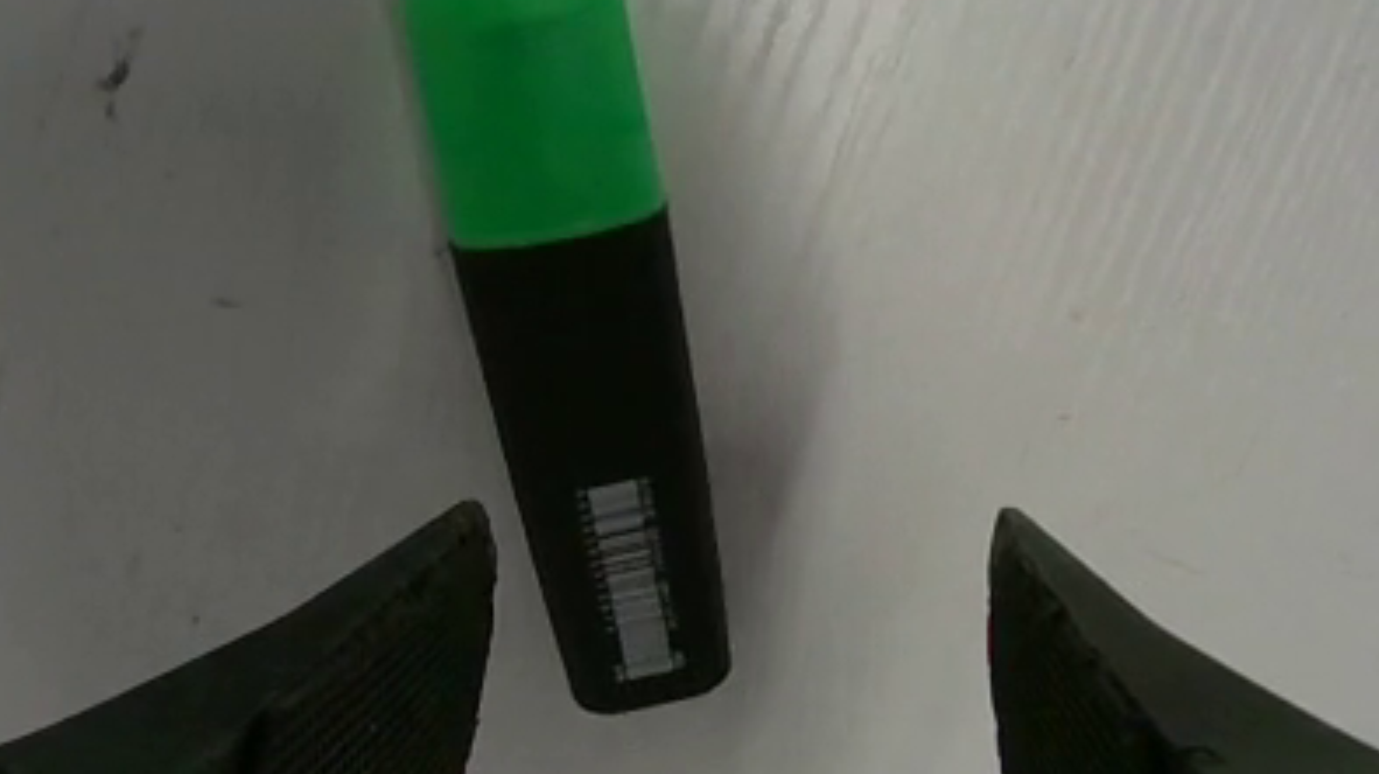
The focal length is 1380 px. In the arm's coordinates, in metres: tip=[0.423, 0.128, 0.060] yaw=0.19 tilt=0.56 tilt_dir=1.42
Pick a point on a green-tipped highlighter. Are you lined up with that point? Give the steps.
Green-tipped highlighter: at (523, 50)
Spot straight below the gripper: (688, 417)
Gap right in the image ≈ -0.019 m
Gap up in the image ≈ 0.048 m
Image right, in the arm's axes = (cos(yaw), sin(yaw)) = (cos(0.19), sin(0.19)) = (0.982, 0.189)
Image up, in the arm's axes = (-sin(yaw), cos(yaw)) = (-0.189, 0.982)
Move = gap right * image right + gap up * image up = -0.019 * (0.982, 0.189) + 0.048 * (-0.189, 0.982) = (-0.028, 0.044) m
Goal = tip + move = (0.423, 0.128) + (-0.028, 0.044) = (0.395, 0.172) m
Length of the move = sqrt((-0.028)^2 + 0.044^2) = 0.052 m
Lined up (within 0.02 m)? 0.052 >= 0.02, so no
